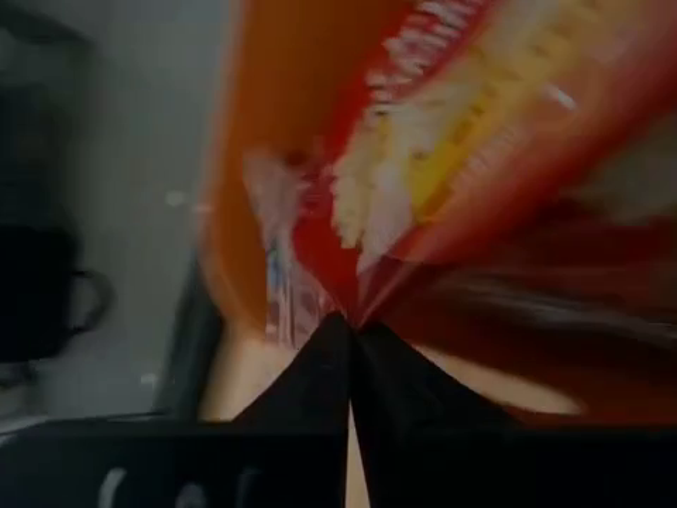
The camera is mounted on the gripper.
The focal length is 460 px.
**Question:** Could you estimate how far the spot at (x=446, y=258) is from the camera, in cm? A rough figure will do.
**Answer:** 10

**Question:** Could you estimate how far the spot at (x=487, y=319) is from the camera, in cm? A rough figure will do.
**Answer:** 14

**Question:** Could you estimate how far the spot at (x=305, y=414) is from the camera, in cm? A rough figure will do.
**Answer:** 6

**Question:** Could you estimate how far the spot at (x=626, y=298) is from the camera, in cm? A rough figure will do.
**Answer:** 13

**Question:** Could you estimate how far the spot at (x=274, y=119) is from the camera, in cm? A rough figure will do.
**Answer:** 17

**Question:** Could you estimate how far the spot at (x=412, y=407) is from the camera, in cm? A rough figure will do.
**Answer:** 6

